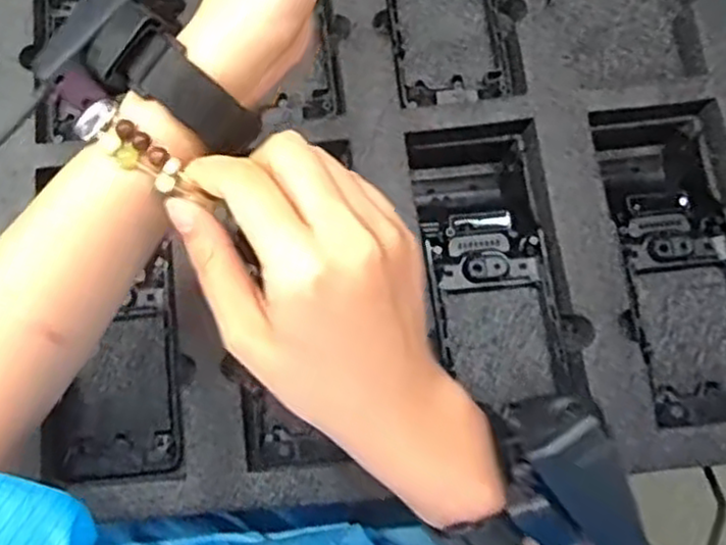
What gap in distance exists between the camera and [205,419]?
0.425 meters

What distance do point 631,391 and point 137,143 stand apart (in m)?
0.313

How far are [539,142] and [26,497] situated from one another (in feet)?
1.146

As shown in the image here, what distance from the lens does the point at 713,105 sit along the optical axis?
1.618ft

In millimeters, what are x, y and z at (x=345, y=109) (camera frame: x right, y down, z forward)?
(-12, -104, 465)

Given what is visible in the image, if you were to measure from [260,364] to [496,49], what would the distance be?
11.84 inches

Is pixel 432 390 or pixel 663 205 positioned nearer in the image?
pixel 432 390

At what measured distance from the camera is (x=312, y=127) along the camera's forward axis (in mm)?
460

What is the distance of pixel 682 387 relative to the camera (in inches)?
18.89

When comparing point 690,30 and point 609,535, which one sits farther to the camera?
point 690,30

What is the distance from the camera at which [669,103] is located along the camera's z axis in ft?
1.596

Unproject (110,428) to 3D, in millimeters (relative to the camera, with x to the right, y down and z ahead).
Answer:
(-151, 92, 435)

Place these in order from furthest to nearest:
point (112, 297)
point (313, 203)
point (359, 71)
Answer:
point (359, 71), point (112, 297), point (313, 203)

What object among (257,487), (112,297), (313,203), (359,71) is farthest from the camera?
(359,71)

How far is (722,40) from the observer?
0.498 meters

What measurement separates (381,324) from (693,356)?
0.891 feet

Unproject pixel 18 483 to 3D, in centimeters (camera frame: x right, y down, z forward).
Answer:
(-13.6, 8.3, 28.5)

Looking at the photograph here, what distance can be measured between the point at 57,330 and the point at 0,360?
25mm

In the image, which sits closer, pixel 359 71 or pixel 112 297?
pixel 112 297

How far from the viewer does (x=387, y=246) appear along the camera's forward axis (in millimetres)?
292

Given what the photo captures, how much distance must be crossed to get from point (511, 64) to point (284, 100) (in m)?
0.148

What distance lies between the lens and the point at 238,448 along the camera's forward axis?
0.421m

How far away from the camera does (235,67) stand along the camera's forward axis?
28.7cm
